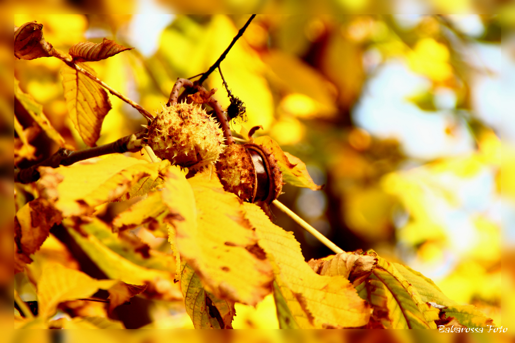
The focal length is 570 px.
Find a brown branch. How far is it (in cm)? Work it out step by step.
Pixel: (81, 156)
Endpoints: (14, 175), (146, 132)
Size in pixels = sqrt((146 - 14)^2 + (175 - 132)^2) = 139 px
Real size ≈ 9.8 cm
Depth = focal length * real size / size in pixels = 570 * 9.8 / 139 = 40.2 cm
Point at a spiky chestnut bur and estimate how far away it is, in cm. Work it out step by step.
Pixel: (186, 136)
Endpoints: (151, 124), (223, 149)
Size in pixels = sqrt((223 - 151)^2 + (149 - 124)^2) = 76 px
Real size ≈ 4.9 cm
Depth = focal length * real size / size in pixels = 570 * 4.9 / 76 = 36.8 cm
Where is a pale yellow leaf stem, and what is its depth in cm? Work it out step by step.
Pixel: (308, 227)
Endpoints: (273, 200), (341, 252)
Size in pixels = sqrt((341 - 273)^2 + (252 - 200)^2) = 86 px
Real size ≈ 6.4 cm
Depth = focal length * real size / size in pixels = 570 * 6.4 / 86 = 42.4 cm
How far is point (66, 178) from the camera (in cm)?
30.3
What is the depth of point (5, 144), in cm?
37.5
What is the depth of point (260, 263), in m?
0.298
